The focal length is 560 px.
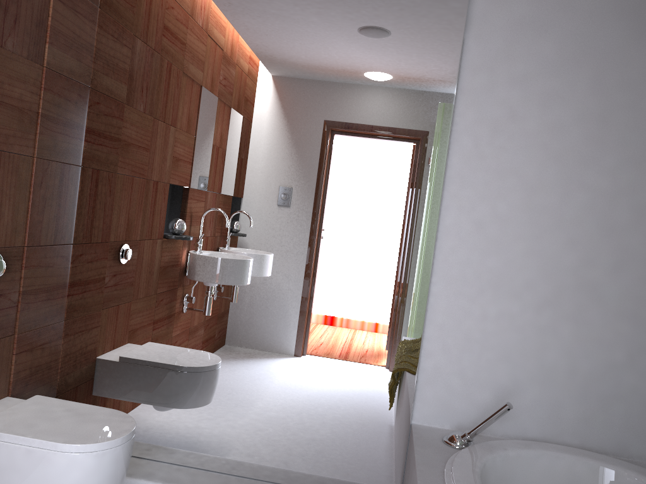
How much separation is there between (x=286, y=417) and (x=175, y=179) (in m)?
1.03

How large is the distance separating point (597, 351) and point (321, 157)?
125 cm

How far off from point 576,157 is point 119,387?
1983mm

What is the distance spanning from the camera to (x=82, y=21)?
2134mm

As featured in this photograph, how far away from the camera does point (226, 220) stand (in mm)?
2195

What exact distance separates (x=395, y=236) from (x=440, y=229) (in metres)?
0.17

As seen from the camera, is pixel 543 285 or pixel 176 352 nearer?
pixel 543 285

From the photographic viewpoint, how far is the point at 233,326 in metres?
2.20

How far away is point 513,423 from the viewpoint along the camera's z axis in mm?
2100

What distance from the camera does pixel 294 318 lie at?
2.17 metres

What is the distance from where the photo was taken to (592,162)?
6.70ft

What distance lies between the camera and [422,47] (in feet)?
6.84

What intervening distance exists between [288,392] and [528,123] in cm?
137

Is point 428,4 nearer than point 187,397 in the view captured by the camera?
Yes

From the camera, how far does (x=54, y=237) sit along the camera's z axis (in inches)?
84.3

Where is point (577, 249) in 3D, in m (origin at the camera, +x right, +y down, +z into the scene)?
(0.94, 0.03, 2.06)

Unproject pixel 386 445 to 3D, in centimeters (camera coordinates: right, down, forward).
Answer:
(24, 78, 214)

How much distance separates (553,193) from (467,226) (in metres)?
0.33

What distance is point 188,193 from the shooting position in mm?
2210

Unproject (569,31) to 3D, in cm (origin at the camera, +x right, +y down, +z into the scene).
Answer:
(90, -77, 204)
